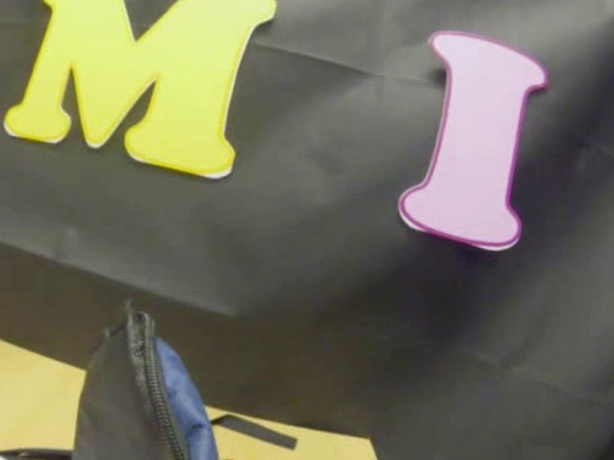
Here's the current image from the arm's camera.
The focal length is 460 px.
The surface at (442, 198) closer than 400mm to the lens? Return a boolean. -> False
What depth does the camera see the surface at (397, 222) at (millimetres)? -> 557mm
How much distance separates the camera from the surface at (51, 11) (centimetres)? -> 53.5cm
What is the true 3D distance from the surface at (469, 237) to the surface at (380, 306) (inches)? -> 6.0in
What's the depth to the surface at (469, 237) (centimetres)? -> 55.3cm
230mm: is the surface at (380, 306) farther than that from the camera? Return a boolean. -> True
